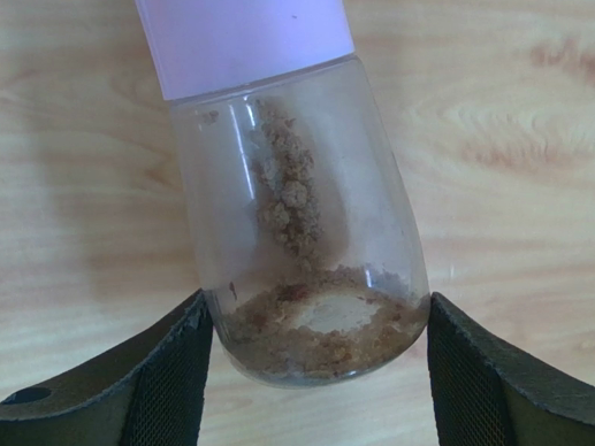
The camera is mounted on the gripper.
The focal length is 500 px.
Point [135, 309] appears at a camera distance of 16.6 cm.
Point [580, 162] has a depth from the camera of 19.9 cm.
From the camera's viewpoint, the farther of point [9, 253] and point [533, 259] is point [533, 259].
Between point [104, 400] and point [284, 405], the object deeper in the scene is point [284, 405].
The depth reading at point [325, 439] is 20.1 cm.
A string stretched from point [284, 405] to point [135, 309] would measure 6.9 cm.
